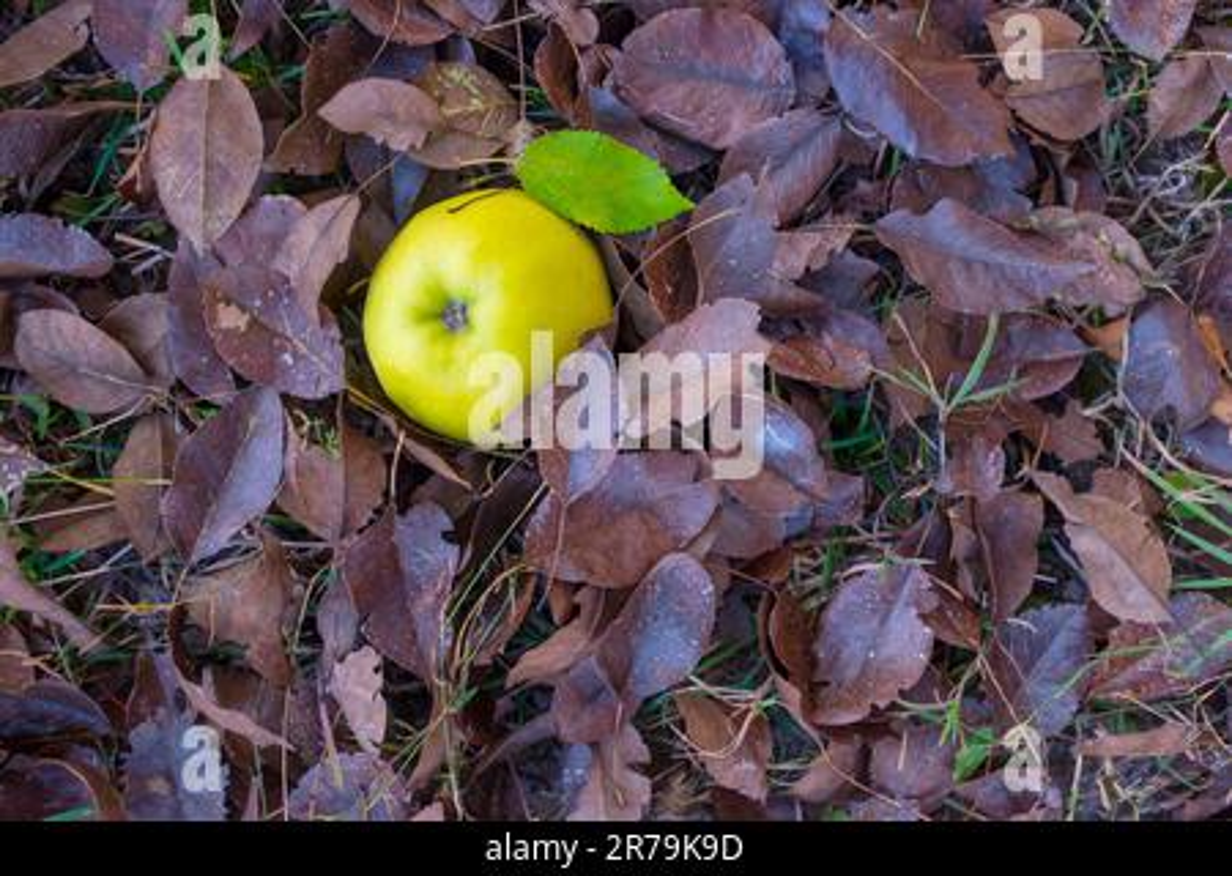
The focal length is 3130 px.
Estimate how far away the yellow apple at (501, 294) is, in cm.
85.8
